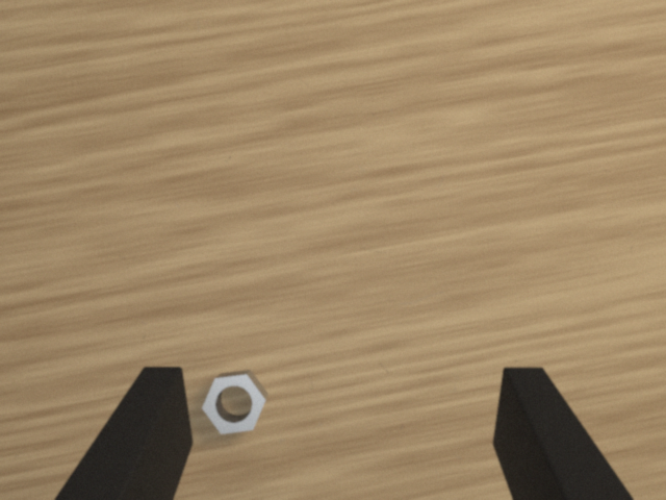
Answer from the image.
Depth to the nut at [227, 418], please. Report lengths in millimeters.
156 millimeters
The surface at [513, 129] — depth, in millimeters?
168 millimeters
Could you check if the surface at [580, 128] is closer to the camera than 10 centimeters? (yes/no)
no
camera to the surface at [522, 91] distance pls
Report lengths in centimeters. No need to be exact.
17 centimeters
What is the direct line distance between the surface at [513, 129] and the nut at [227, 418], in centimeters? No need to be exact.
13 centimeters
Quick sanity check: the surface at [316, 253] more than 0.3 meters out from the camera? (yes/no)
no
